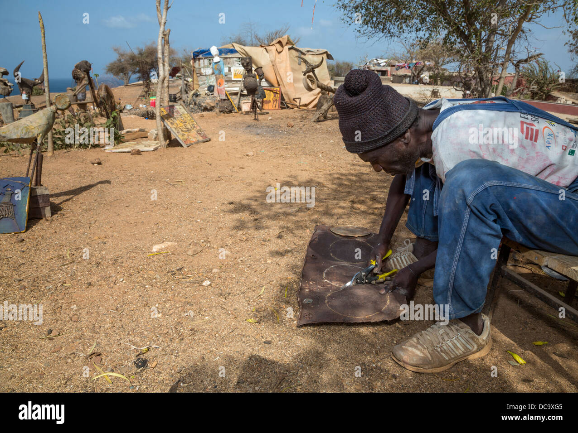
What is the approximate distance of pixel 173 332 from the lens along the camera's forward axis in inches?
83.9

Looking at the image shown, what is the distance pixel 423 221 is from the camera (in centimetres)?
233

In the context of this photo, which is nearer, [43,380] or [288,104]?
[43,380]

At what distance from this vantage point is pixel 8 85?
10.8 meters

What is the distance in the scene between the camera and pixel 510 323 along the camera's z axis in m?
2.19

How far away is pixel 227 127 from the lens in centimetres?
979

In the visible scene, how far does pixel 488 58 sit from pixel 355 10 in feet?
13.2

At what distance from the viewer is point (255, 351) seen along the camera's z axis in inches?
78.0

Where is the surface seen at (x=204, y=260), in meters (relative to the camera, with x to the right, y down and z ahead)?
(-0.69, 0.36, 2.96)

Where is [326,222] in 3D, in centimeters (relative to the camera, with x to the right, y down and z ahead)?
(37, 6, 359)

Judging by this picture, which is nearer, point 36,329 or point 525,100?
point 36,329

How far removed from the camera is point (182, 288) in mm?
2582

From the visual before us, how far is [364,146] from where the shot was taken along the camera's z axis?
1.83 m

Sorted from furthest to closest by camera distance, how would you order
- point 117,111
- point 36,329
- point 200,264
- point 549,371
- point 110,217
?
point 117,111, point 110,217, point 200,264, point 36,329, point 549,371

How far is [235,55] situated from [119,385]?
14.5m

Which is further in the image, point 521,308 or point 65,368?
point 521,308

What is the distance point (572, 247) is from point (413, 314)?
93 centimetres

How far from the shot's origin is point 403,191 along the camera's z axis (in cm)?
243

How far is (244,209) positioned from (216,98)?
38.3 feet

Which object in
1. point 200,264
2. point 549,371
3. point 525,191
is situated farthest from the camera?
point 200,264

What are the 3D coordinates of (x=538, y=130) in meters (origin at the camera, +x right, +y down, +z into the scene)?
(1.15, -0.40, 1.67)

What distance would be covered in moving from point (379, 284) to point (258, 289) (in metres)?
0.84

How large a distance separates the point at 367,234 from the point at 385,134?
4.80ft
